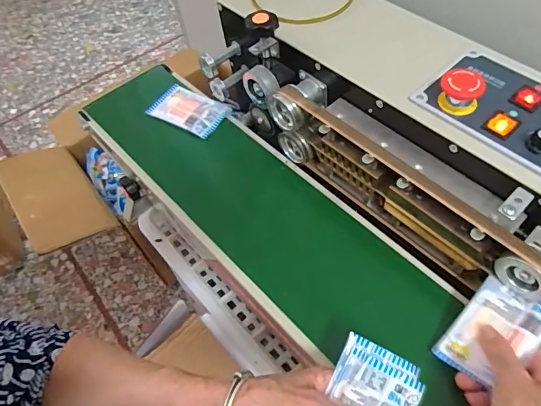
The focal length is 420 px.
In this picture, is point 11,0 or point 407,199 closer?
point 407,199

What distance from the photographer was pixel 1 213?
37.04 inches

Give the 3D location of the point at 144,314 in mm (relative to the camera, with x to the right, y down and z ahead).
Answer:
(-265, 236, 908)

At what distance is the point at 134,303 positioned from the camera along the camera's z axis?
36.34 inches

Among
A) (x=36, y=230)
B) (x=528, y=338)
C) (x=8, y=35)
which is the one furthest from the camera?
(x=8, y=35)

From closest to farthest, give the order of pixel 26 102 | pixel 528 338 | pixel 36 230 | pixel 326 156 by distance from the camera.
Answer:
pixel 528 338
pixel 326 156
pixel 36 230
pixel 26 102

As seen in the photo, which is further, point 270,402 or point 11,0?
point 11,0

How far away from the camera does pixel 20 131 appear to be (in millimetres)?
1261

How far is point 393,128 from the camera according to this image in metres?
0.424

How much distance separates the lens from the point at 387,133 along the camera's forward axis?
432 mm

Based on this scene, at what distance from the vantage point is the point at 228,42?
1.880 feet

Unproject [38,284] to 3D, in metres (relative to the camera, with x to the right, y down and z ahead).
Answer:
(-0.516, 0.181, 0.967)

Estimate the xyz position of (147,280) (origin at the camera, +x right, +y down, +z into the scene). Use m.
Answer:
(-0.271, 0.172, 0.952)

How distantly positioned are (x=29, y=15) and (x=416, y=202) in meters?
1.696

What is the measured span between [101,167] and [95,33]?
34.10 inches

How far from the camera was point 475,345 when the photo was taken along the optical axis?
361 mm

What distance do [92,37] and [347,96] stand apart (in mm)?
1316

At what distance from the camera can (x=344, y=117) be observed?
0.448 m

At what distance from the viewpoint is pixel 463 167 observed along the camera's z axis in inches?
15.13

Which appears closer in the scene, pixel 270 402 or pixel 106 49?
pixel 270 402

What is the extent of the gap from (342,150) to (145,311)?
2.096ft

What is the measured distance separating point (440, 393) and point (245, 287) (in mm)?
222

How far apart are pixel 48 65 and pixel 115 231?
729 millimetres
